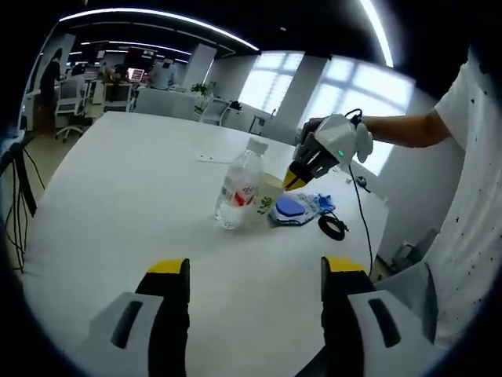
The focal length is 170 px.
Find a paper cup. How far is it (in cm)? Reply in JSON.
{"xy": [271, 188], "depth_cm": 31.6}
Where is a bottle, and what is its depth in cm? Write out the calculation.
Position in the image: (245, 172)
Edge pixels: (224, 178), (258, 189)
Apparent span = √((258 - 224)² + (189 - 178)²) = 36 px
Physical span ≈ 6.0 cm
Depth = focal length · physical span / apparent span = 170 · 6.0 / 36 = 28.3 cm
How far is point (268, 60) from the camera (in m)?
3.460
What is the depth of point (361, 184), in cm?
151.0
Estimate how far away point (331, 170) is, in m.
1.425
